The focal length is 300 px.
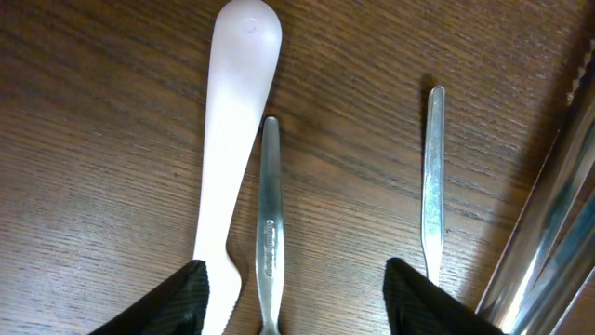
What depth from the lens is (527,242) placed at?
0.454ft

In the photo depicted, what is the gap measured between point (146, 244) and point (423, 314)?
10.8 centimetres

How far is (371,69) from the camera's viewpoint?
0.359 ft

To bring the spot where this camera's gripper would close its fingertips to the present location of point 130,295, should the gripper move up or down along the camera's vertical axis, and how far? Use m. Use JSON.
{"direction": "down", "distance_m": 0.023}

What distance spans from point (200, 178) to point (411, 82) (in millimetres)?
88

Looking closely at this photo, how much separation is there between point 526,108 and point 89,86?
0.164 meters

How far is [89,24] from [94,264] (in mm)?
95

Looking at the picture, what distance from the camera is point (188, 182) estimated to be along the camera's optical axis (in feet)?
0.388

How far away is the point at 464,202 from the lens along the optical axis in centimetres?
13.0

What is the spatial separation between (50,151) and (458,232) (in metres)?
0.169

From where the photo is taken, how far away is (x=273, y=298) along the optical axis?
0.137 m

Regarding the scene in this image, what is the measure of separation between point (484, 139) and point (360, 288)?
84 mm

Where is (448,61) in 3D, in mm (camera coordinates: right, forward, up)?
(55, 110, 39)

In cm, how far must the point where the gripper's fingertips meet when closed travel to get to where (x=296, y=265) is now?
4.0

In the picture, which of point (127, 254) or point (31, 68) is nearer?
point (31, 68)

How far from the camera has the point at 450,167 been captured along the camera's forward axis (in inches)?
4.88

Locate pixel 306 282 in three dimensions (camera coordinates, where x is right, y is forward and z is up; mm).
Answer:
(4, 137, -52)

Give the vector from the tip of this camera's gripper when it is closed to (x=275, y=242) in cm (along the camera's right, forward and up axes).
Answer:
(-0.9, 3.2, 0.3)

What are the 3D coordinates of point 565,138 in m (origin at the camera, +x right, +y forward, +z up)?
(0.110, 0.123, 0.013)

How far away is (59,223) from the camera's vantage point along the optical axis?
0.120 meters

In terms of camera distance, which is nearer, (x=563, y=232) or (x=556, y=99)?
(x=556, y=99)

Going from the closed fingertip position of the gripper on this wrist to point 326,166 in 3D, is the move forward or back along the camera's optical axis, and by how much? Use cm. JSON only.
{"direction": "forward", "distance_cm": 2.5}

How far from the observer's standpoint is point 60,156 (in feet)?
0.366

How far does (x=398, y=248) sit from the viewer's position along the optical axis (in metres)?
0.135
